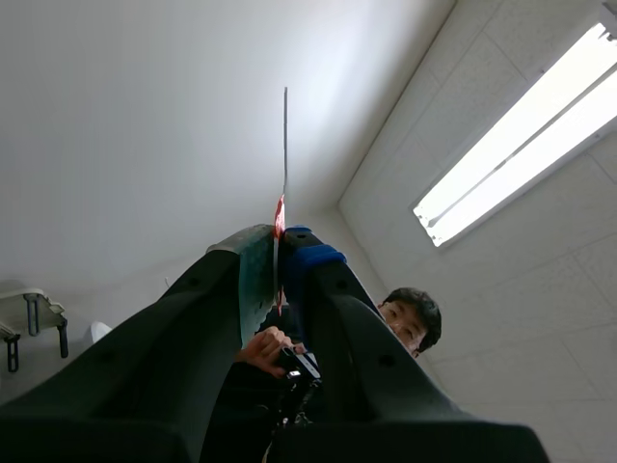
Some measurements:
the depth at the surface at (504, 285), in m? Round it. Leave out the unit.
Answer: 1.66
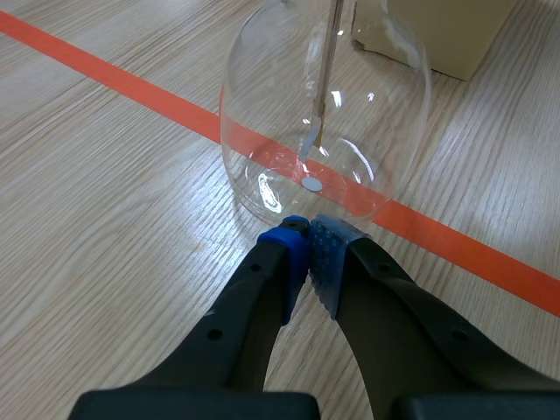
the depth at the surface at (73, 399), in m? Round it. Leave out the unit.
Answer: 0.14
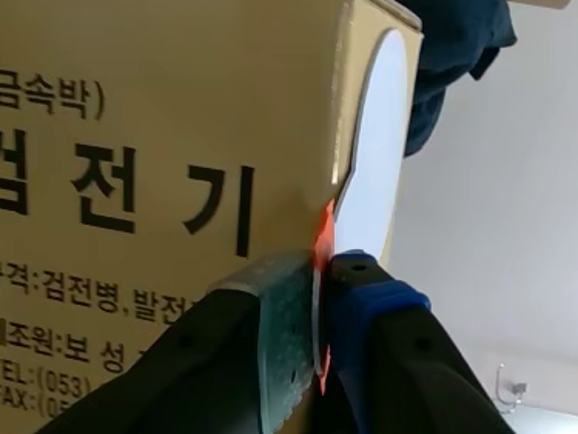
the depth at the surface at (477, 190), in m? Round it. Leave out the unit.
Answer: 1.62
